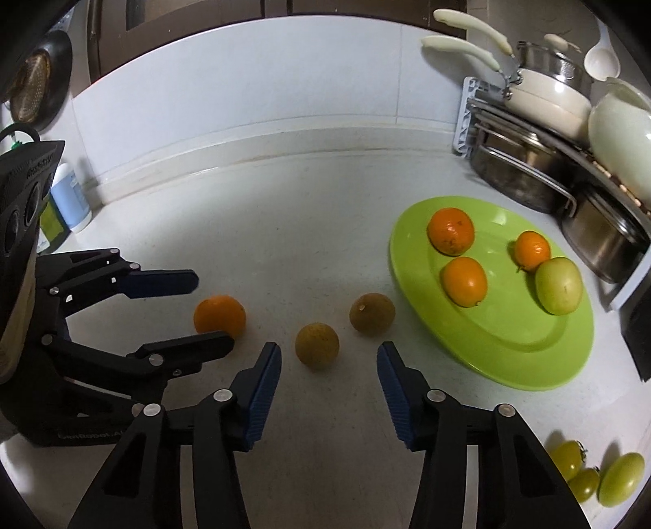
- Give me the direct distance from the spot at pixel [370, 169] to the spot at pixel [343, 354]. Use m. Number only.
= 0.276
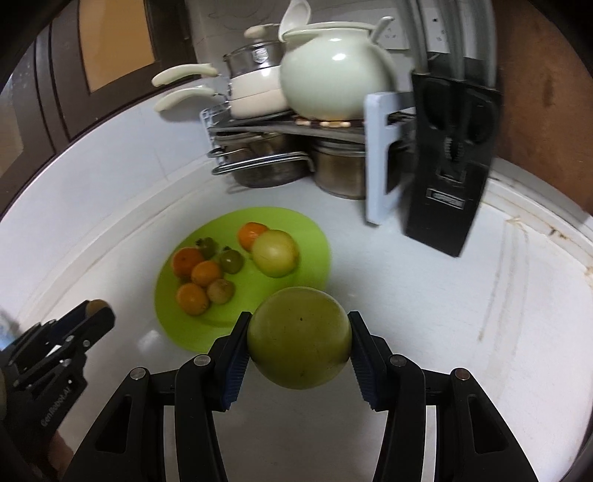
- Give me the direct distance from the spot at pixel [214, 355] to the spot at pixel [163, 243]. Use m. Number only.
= 0.344
